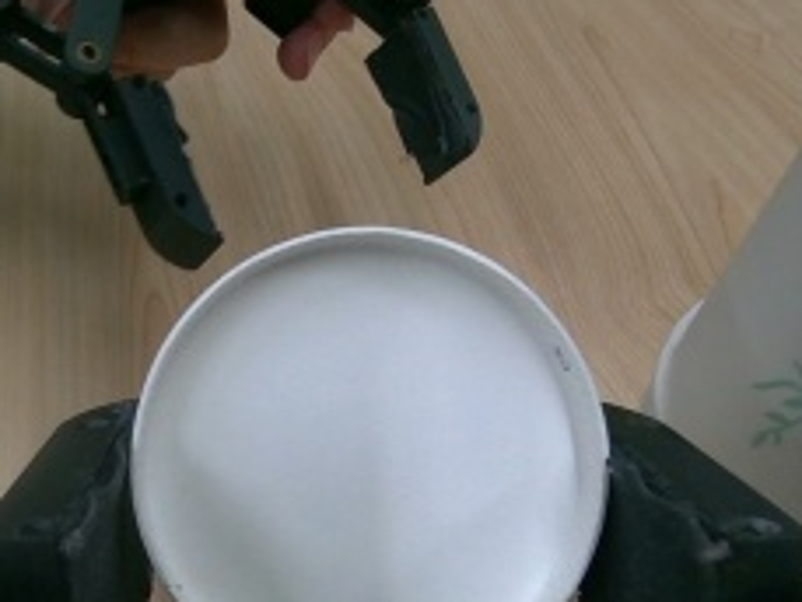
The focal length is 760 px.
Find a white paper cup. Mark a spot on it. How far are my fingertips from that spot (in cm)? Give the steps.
Where the fingertips would meet: at (352, 460), depth ≈ 11.2 cm
White paper cup: at (372, 442), depth ≈ 8.6 cm
Forward = object depth − fingertip depth = 8.6 − 11.2 = -2.6 cm
Right of the fingertips ≈ 0.0 cm
Down from the fingertips ≈ -0.4 cm
Distance = √(forward² + right² + down²) = √((-2.6)² + 0.0² + (-0.4)²) = 2.6 cm
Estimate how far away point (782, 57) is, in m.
0.327
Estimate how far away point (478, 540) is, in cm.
8.5
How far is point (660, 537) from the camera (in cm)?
7.6
